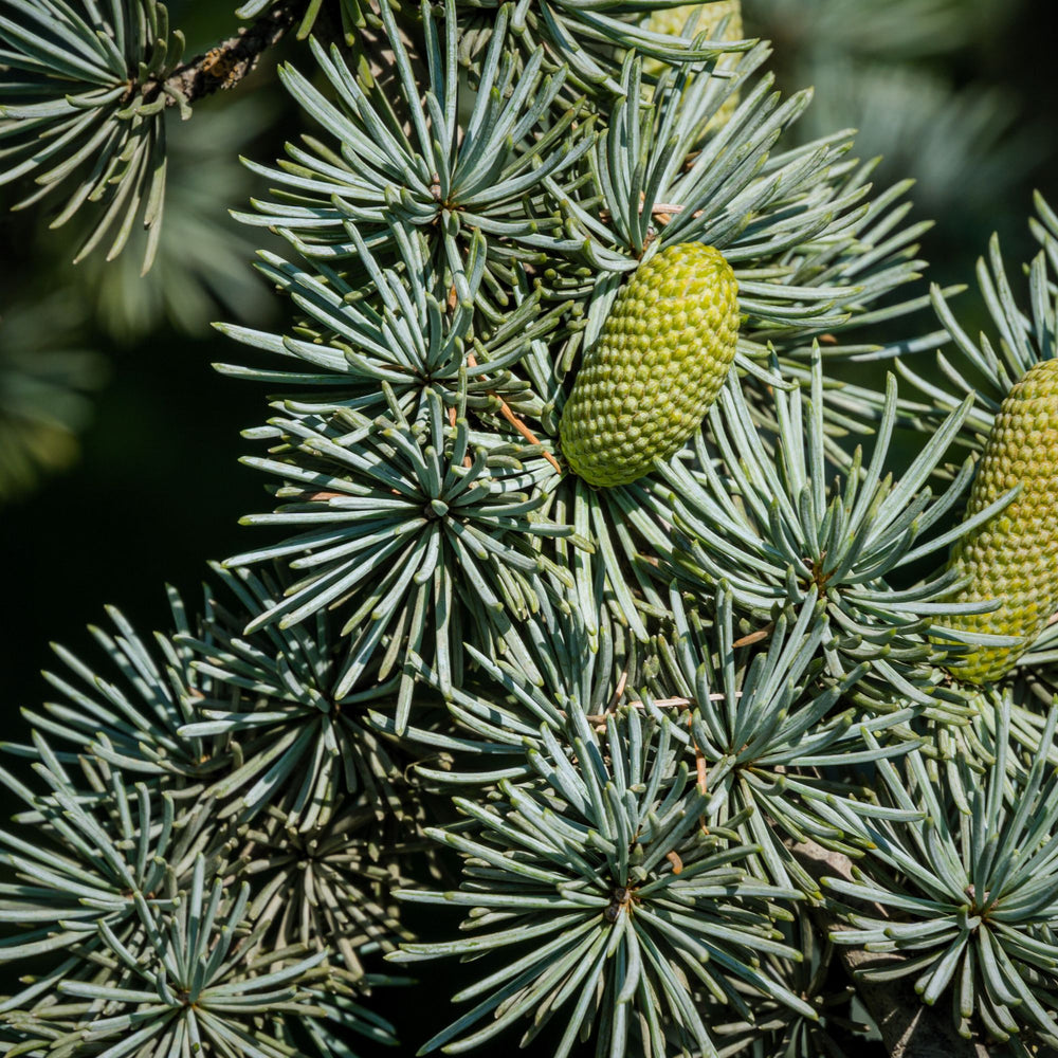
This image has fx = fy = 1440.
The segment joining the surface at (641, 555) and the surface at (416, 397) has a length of 42 millimetres.
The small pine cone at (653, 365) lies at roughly 194 millimetres from the camera.
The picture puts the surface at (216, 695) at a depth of 234 millimetres.
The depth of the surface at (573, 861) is 197 millimetres.
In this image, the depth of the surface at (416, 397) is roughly 208 millimetres.
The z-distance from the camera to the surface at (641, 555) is 219 millimetres.
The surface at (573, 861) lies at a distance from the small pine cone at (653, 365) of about 68 millimetres.
